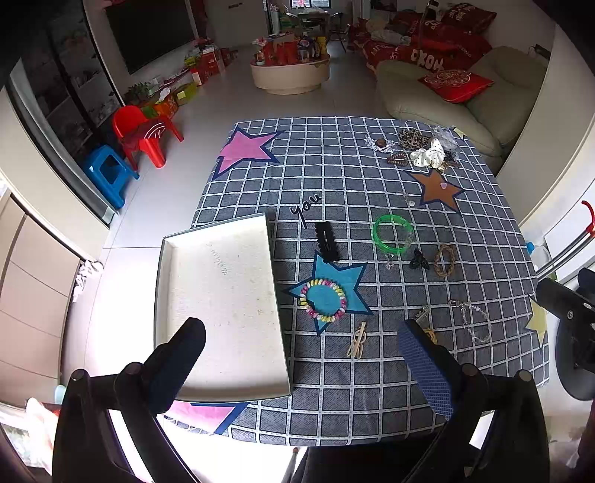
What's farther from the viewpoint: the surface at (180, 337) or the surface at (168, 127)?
surface at (168, 127)
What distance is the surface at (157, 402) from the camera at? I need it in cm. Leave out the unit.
5.9
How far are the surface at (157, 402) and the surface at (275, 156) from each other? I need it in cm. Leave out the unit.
54.1
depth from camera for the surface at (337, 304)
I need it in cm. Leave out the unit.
34.0
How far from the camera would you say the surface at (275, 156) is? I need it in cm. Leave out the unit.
51.5
